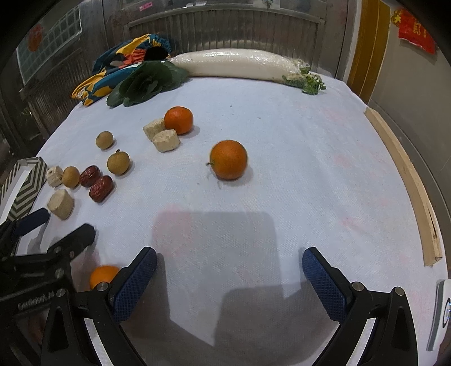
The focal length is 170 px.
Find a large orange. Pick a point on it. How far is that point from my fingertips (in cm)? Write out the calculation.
Where the fingertips would meet: pixel (228, 248), depth ≈ 12.9 cm
Large orange: pixel (228, 159), depth ≈ 12.6 cm
Forward = object depth - fingertip depth = 12.6 - 12.9 = -0.3 cm
Right of the fingertips ≈ 0.0 cm
Down from the fingertips ≈ -6.7 cm
Total distance = sqrt(forward^2 + right^2 + down^2) = sqrt((-0.3)^2 + 0.0^2 + (-6.7)^2) = 6.7 cm
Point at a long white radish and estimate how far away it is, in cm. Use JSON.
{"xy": [234, 63], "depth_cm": 26.5}
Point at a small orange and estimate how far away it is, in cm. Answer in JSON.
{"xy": [103, 276], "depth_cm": 7.9}
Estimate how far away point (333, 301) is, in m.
0.06
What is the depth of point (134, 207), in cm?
13.4
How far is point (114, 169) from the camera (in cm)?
14.2
